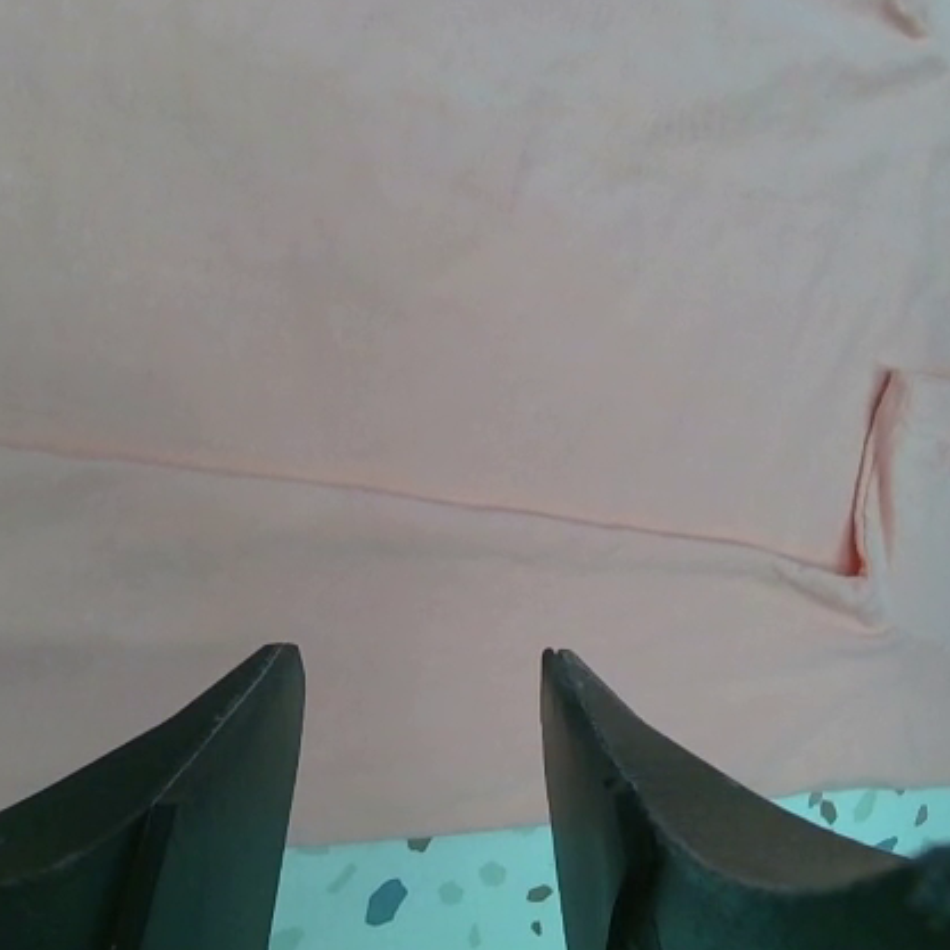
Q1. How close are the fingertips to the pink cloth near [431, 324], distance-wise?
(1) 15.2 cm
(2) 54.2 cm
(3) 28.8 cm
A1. (1) 15.2 cm

